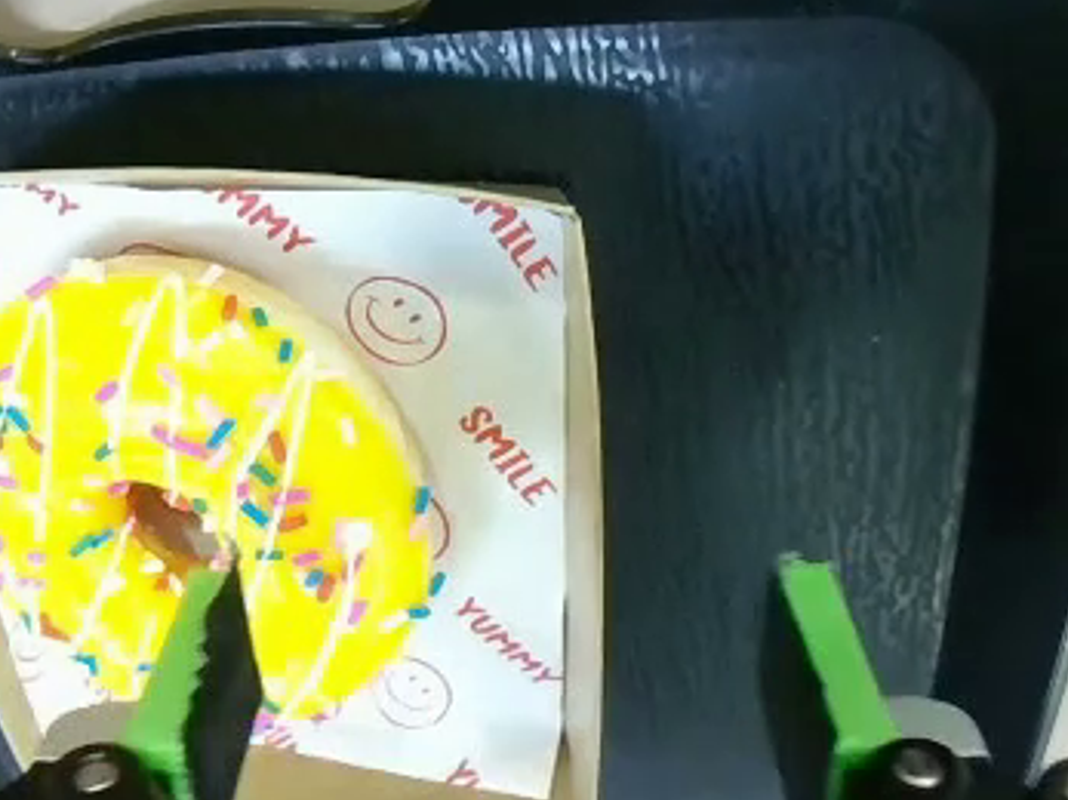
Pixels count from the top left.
Along the camera's viewing axis, the black tray is 0.161 metres out.
To fit around the yellow donut, the fingers should spread 0.087 metres.
The yellow donut at column 152, row 416 and the black tray at column 847, row 130 sit about 0.115 metres from each other.
